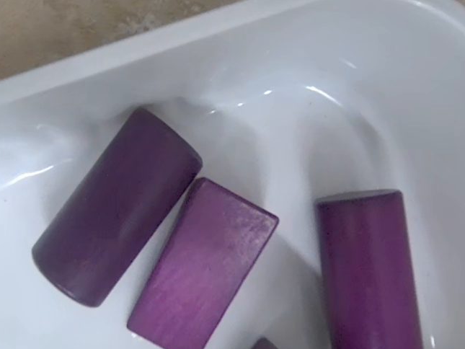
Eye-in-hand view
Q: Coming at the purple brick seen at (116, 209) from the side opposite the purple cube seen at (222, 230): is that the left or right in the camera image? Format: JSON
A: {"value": "left"}
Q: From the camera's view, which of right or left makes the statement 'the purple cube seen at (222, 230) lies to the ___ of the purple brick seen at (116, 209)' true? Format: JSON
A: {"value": "right"}
